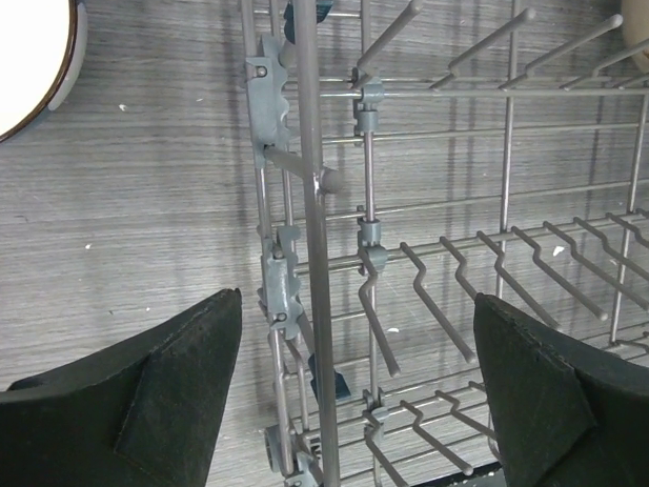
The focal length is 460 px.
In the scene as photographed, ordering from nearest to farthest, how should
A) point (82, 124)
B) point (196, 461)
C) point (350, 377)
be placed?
point (196, 461) < point (82, 124) < point (350, 377)

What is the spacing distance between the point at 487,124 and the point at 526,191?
0.198 ft

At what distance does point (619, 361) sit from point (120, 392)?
3.53 inches

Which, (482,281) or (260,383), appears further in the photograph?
(482,281)

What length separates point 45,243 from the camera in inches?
9.35

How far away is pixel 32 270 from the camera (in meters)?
0.239

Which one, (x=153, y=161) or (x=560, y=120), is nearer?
(x=153, y=161)

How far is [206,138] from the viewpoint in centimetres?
24.5

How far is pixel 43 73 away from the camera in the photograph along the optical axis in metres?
0.165

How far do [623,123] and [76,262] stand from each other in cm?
36.6

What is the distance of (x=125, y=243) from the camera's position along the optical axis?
0.814 feet

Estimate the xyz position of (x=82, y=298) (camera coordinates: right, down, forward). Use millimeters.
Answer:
(-127, 29, 249)

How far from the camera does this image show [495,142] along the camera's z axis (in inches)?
11.64

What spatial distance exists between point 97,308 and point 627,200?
0.364m

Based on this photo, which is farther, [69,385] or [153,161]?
[153,161]

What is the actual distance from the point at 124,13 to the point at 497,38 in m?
0.193

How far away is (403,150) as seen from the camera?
279 mm

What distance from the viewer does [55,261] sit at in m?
0.241

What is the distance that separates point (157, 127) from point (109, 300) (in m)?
0.096

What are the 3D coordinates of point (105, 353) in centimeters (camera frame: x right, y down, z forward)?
(-4.3, 2.2, 9.2)

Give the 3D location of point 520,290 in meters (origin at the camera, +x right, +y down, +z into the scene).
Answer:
(0.144, 0.035, 0.323)

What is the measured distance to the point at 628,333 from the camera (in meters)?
0.387

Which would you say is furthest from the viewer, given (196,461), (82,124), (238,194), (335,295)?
(335,295)
